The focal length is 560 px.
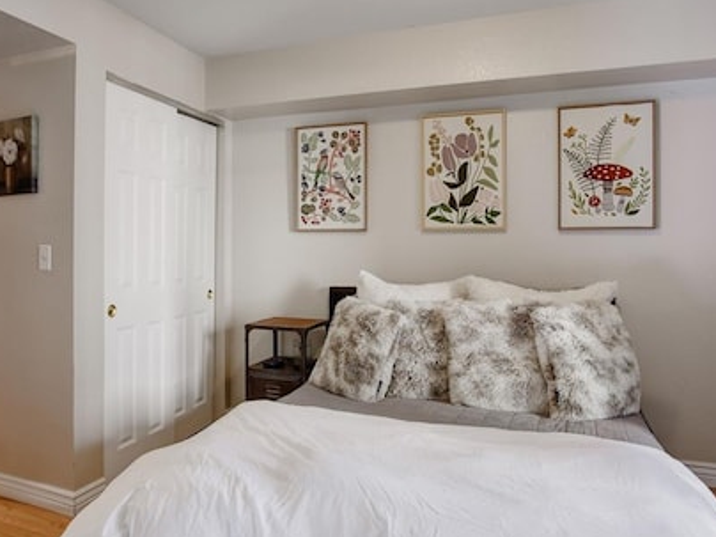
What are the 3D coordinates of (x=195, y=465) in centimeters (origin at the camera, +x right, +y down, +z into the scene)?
(-44, 53, 150)

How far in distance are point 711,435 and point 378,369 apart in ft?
5.79

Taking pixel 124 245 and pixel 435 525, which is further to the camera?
pixel 124 245

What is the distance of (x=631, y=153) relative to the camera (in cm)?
301

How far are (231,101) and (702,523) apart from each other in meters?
2.90

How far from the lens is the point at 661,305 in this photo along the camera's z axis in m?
3.06

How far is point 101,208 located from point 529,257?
7.33 feet

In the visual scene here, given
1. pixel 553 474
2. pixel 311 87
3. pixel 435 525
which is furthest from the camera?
pixel 311 87

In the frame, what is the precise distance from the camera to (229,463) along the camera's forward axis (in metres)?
1.52

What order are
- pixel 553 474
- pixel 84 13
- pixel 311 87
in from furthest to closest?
pixel 311 87 → pixel 84 13 → pixel 553 474

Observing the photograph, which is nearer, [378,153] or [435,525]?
[435,525]

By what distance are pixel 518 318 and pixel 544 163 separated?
1029 millimetres

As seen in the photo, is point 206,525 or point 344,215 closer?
point 206,525

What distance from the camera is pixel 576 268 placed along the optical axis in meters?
3.14

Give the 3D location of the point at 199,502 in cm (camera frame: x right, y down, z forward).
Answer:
(-39, 57, 137)

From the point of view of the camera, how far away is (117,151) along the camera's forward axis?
2.66 metres

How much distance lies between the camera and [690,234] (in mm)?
3000

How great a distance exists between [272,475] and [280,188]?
2.33m

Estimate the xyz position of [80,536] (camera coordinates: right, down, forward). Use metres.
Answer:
(-0.69, 0.66, 1.35)

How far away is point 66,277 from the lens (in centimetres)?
238

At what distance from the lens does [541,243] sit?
3172mm

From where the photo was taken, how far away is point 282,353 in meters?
3.55

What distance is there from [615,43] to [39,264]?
2.86m
